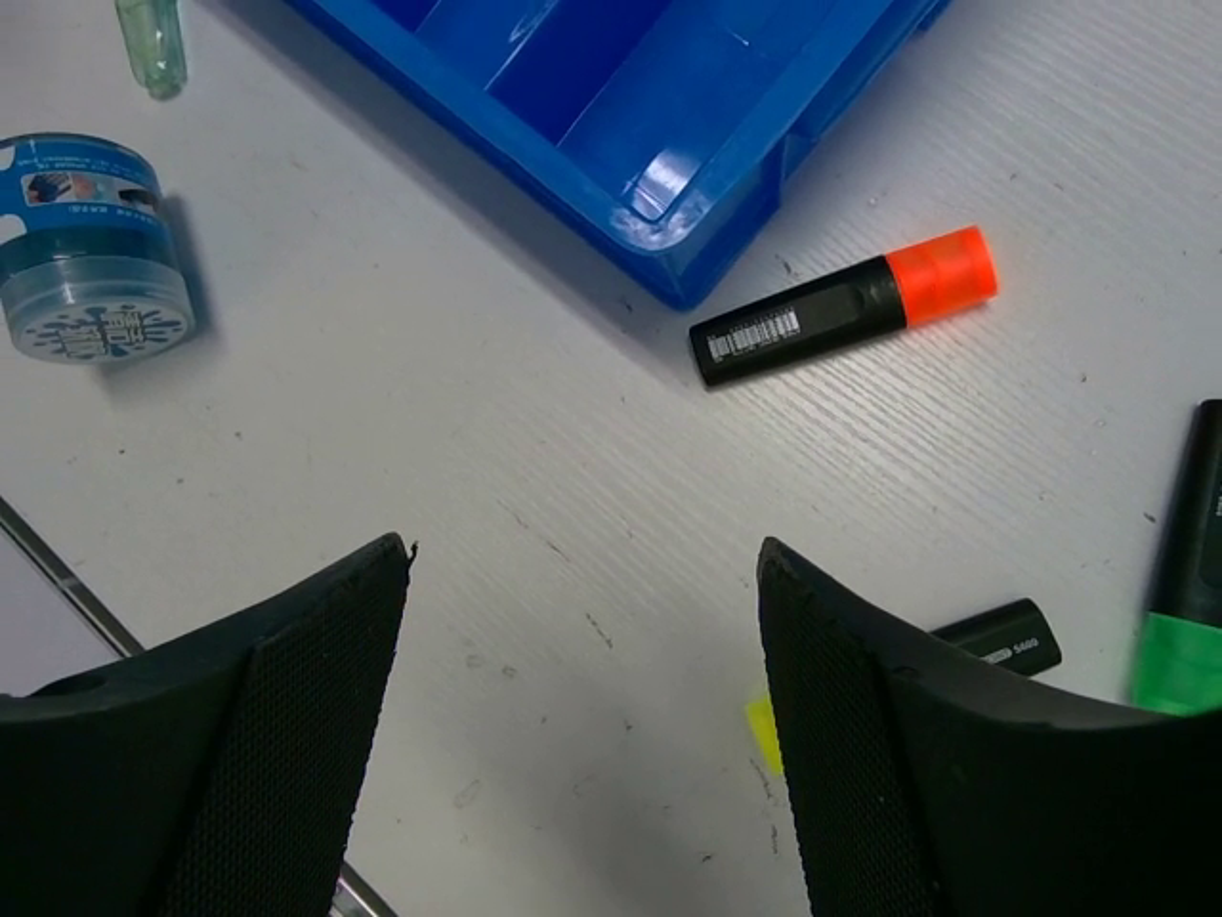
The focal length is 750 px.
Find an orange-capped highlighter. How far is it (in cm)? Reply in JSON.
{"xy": [919, 285], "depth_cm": 25.4}
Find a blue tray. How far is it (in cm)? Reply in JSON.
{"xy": [655, 119], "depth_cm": 28.7}
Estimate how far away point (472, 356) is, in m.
0.302
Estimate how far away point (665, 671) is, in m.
0.281
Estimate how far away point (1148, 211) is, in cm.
25.4
